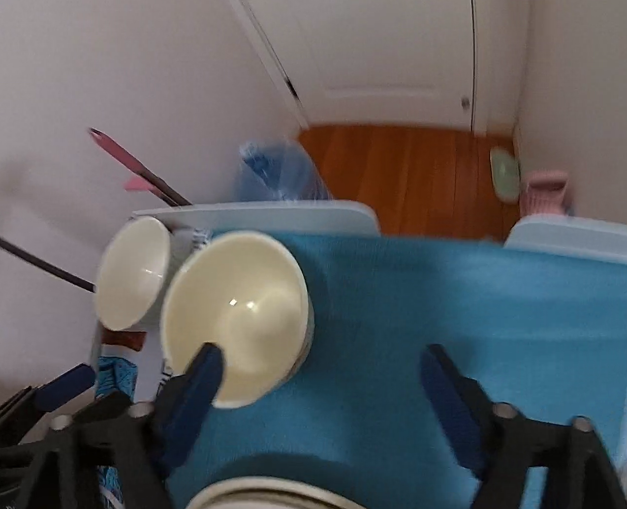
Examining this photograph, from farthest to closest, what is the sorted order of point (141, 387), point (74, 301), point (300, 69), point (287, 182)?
point (300, 69), point (287, 182), point (74, 301), point (141, 387)

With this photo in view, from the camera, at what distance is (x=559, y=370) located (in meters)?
0.143

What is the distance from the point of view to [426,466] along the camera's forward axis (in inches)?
6.00

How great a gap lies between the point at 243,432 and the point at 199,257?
0.142 metres

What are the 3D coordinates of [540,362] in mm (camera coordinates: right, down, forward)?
(154, 71, 152)

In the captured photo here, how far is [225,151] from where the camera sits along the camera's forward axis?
35.95 inches

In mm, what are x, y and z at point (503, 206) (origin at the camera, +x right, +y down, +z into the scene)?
(684, -182, 923)

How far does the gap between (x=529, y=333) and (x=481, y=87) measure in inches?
42.40

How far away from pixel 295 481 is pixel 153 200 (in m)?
0.706

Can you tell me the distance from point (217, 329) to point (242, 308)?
1.08 inches

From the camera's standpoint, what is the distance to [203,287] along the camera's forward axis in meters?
0.223

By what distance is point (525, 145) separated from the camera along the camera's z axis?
0.832 meters

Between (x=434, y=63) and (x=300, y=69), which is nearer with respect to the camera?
(x=434, y=63)

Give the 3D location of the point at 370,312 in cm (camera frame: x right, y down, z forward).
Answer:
(4.0, 4.1, 20.8)

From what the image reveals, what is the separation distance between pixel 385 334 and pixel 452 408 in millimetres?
125

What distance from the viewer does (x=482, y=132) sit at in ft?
3.472

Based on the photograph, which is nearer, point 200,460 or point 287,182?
point 200,460

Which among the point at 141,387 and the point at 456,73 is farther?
the point at 456,73

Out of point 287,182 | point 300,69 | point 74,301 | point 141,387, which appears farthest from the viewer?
point 300,69

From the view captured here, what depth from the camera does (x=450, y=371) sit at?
0.083m

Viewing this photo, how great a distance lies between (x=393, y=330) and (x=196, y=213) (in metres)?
0.205

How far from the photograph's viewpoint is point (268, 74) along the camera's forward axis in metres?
1.025

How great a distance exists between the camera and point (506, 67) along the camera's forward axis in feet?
2.365
